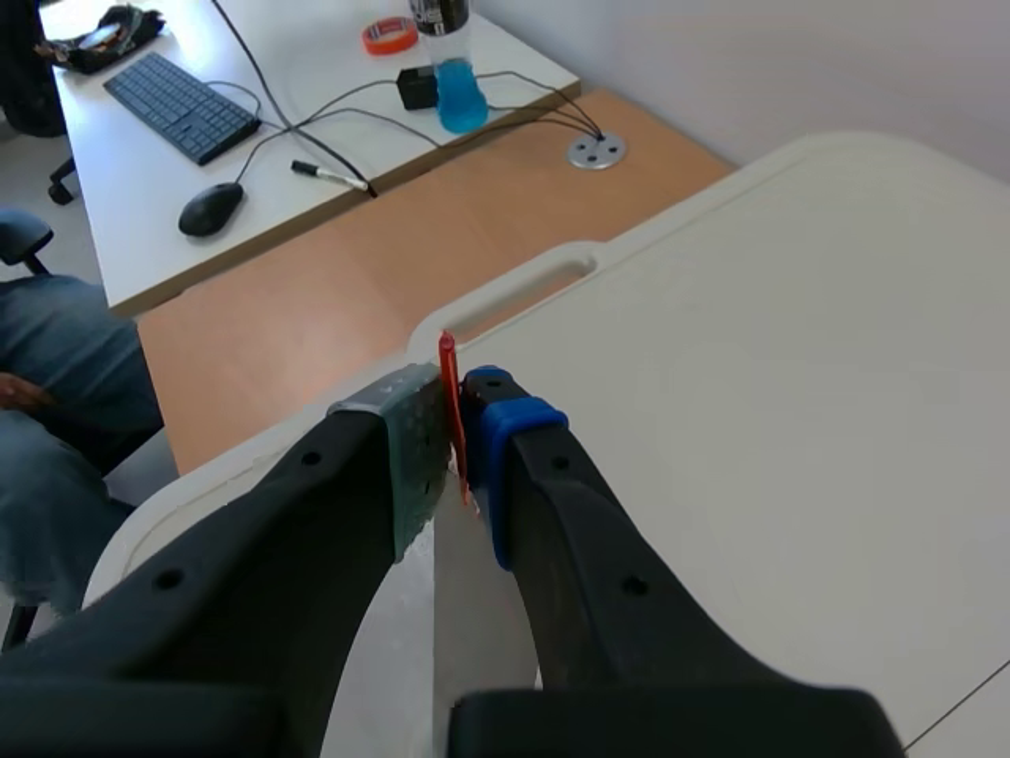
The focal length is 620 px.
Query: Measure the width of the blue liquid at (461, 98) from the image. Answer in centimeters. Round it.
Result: 6
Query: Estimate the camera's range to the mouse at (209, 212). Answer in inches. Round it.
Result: 31
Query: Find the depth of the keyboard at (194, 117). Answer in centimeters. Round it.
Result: 96
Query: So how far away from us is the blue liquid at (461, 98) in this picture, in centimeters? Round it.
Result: 83
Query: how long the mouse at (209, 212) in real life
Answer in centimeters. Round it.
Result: 10
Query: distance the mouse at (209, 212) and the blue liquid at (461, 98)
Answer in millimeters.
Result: 364
